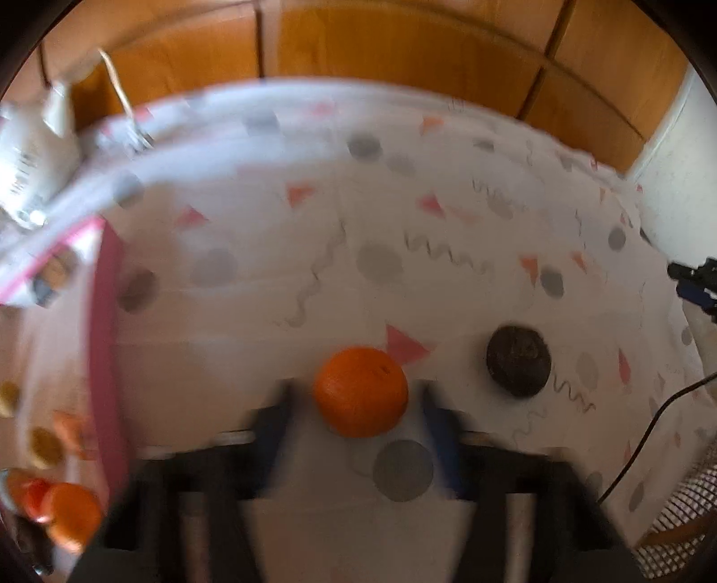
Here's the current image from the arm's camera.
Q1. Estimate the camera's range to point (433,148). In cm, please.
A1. Approximately 23.0cm.

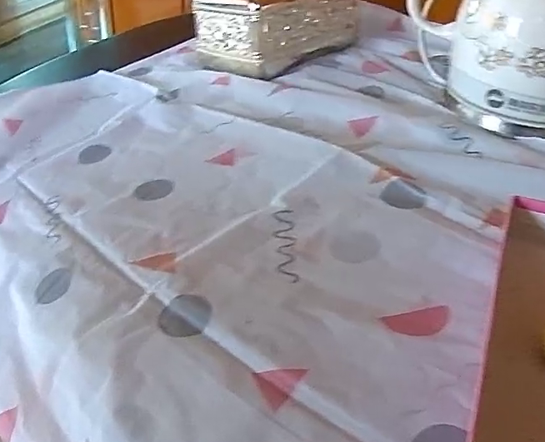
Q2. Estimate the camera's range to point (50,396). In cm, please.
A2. Approximately 25.2cm.

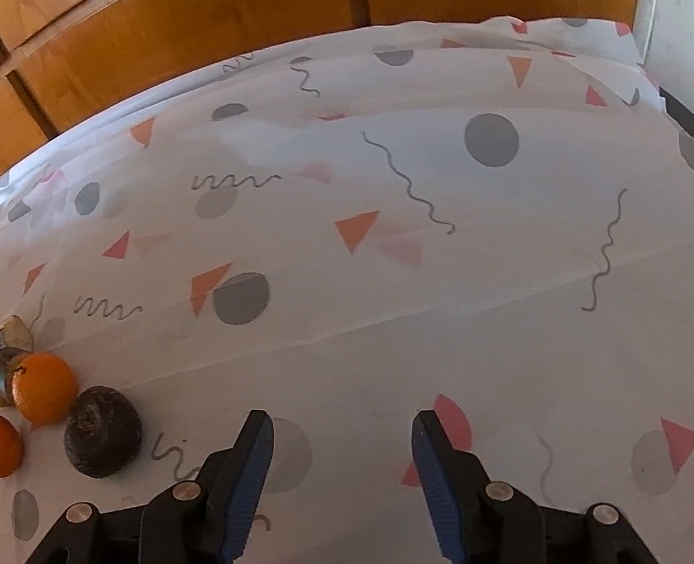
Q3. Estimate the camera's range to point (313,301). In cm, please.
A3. Approximately 17.5cm.

